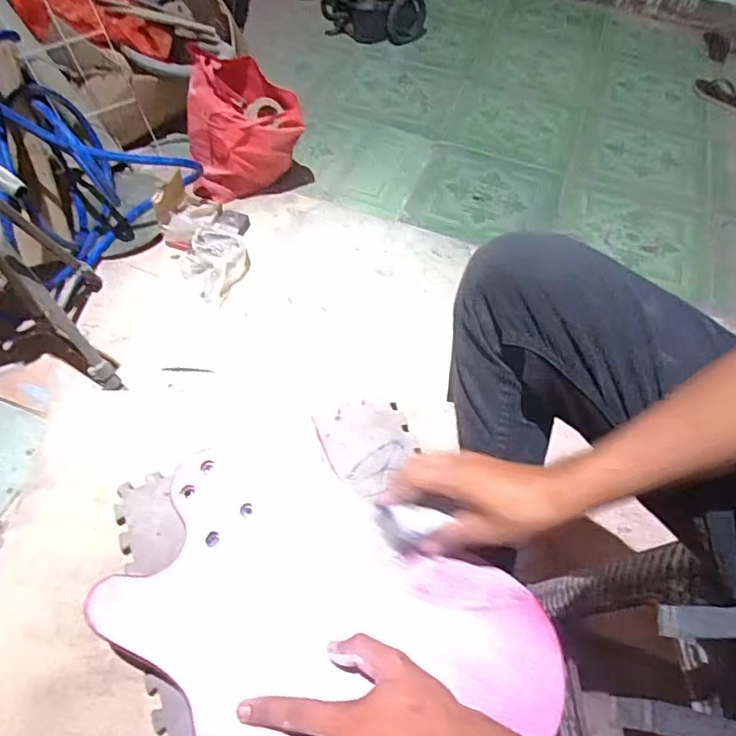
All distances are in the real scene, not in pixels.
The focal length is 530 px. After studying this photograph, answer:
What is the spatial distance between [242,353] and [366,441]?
62.2 centimetres

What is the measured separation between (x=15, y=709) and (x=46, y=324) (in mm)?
747

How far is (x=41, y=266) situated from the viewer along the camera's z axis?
1.091 meters

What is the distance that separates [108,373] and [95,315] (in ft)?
0.745

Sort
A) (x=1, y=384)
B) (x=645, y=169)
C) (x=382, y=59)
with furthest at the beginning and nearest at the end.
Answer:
(x=382, y=59)
(x=645, y=169)
(x=1, y=384)

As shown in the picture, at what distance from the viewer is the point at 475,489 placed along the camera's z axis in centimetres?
43.4

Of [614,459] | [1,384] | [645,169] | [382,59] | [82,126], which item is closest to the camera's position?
[614,459]

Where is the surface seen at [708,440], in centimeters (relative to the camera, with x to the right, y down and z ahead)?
(23.5, 5.0, 36.5)

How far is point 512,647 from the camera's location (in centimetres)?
43.1

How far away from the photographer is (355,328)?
3.914 feet

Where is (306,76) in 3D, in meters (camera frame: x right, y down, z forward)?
(-0.197, -0.935, 1.693)

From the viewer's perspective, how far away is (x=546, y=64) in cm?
176.4

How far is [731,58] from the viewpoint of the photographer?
72.74 inches

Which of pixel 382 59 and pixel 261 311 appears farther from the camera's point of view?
pixel 382 59

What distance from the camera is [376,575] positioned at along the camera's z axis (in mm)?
457

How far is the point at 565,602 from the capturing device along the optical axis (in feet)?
2.351

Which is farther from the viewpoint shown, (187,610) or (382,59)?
(382,59)

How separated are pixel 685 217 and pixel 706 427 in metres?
1.352

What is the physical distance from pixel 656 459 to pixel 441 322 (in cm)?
87.0

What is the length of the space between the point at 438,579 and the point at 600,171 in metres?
1.427

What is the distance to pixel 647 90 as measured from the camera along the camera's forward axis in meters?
1.754

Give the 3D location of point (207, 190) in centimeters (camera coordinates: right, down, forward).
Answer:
(-40.0, -44.3, 131.9)

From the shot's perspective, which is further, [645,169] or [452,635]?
[645,169]
